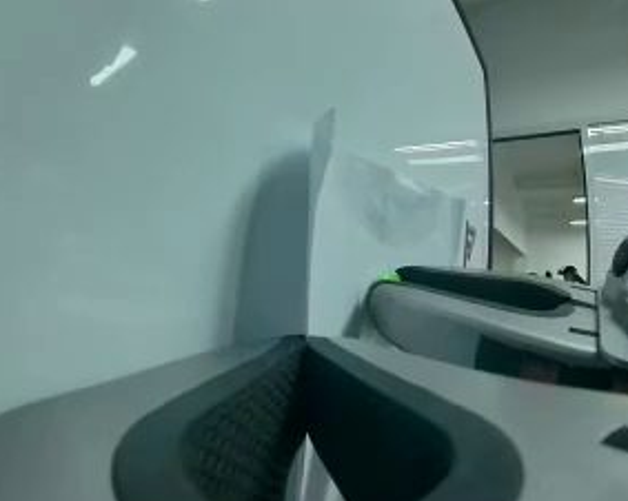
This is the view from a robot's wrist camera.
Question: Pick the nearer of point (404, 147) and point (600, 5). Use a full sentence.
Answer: Of point (404, 147) and point (600, 5), nearest the camera position is point (404, 147).

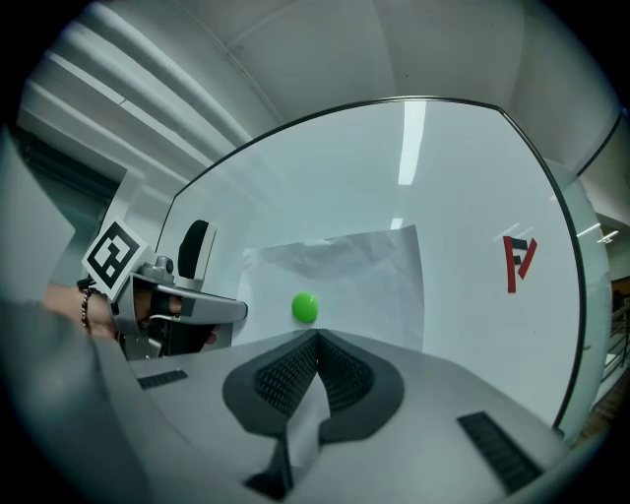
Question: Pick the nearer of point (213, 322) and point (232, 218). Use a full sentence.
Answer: Of point (213, 322) and point (232, 218), nearest the camera position is point (213, 322).

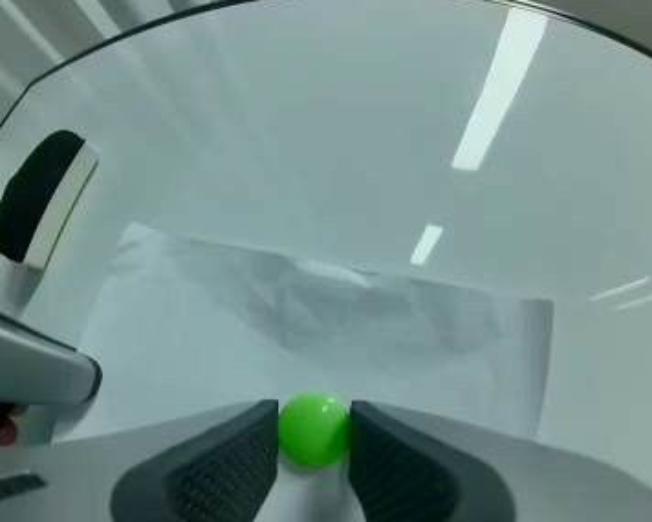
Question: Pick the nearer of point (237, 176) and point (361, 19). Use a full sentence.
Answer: Of point (237, 176) and point (361, 19), nearest the camera position is point (237, 176).

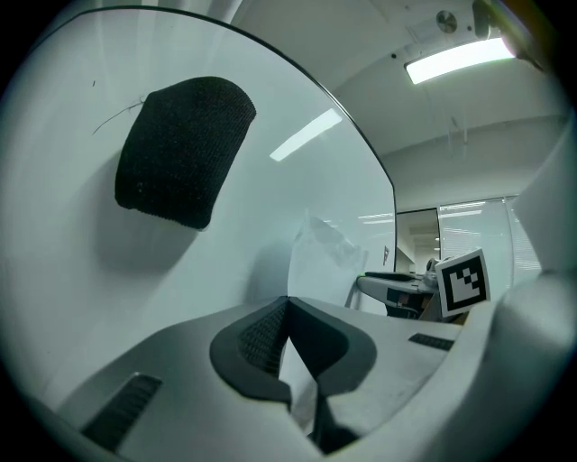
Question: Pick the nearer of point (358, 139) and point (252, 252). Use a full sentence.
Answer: Of point (358, 139) and point (252, 252), nearest the camera position is point (252, 252).

